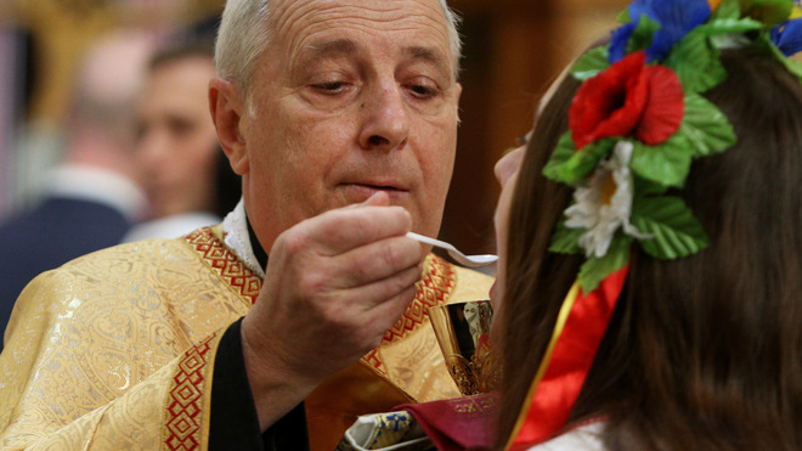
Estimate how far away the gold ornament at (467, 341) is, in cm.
450.0
